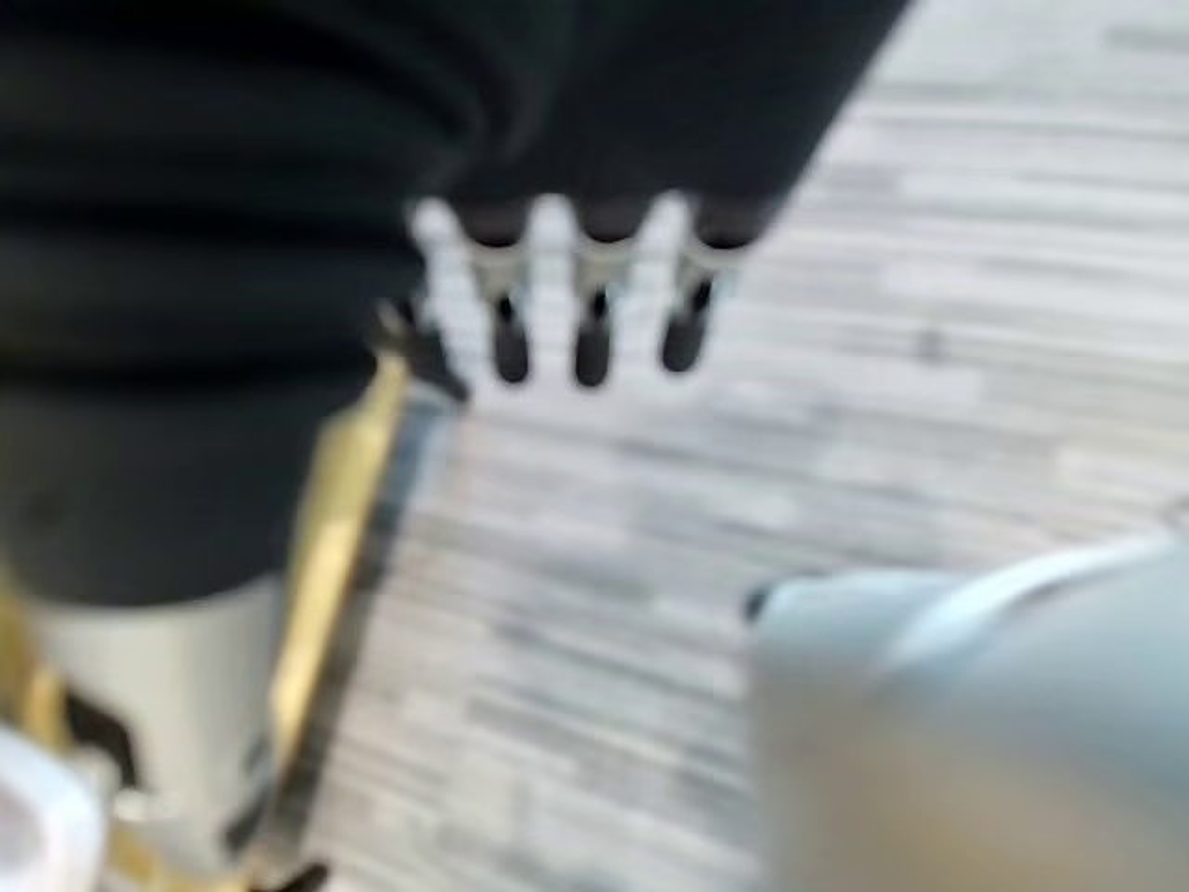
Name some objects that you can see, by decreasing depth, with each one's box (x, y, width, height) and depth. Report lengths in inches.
yellow wooden frame: [0, 355, 407, 537], 22.2 in
white plastic object: [751, 537, 438, 355], 6.1 in

